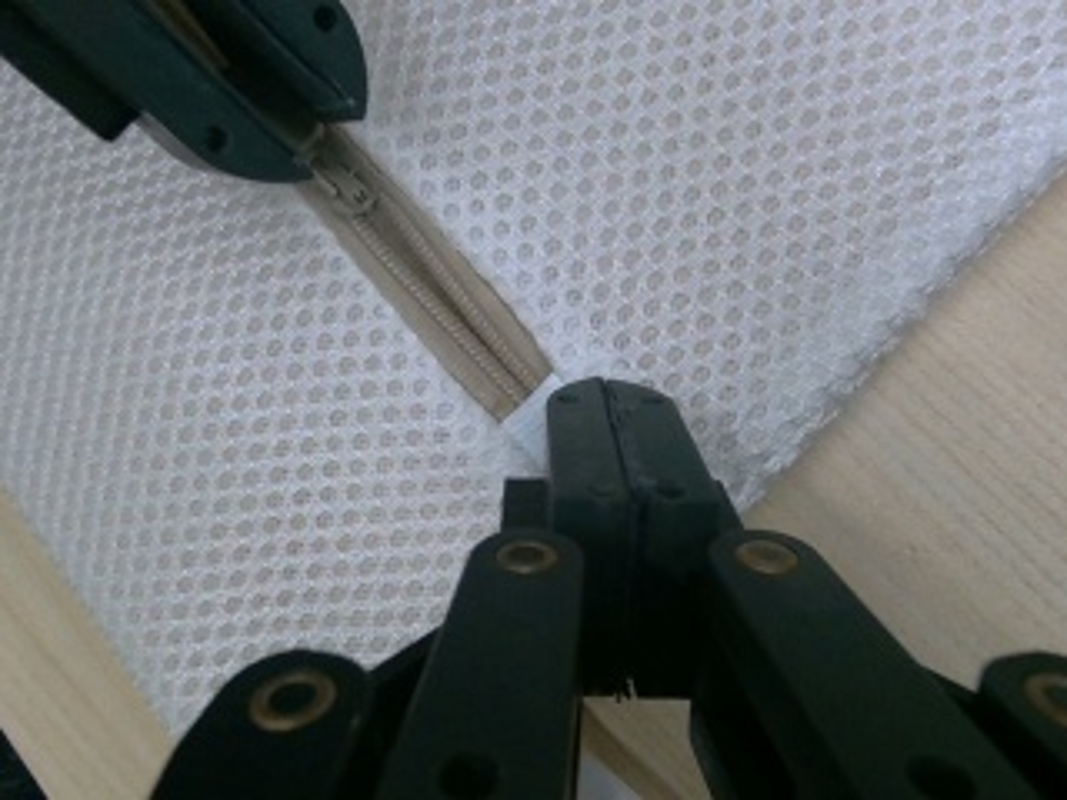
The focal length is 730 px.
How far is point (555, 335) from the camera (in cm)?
11.5
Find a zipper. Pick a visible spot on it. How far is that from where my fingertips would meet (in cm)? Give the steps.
Where the fingertips would meet: at (599, 441), depth ~ 11.2 cm
Zipper: at (431, 288), depth ~ 12.0 cm
Ahead = object depth - fingertip depth = 12.0 - 11.2 = 0.8 cm
Right of the fingertips ~ -2.7 cm
Down from the fingertips ~ -2.5 cm
Straight-line distance = sqrt(ahead**2 + right**2 + down**2) = sqrt(0.8**2 + (-2.7)**2 + (-2.5)**2) = 3.8 cm
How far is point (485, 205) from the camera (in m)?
0.119
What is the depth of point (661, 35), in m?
0.117
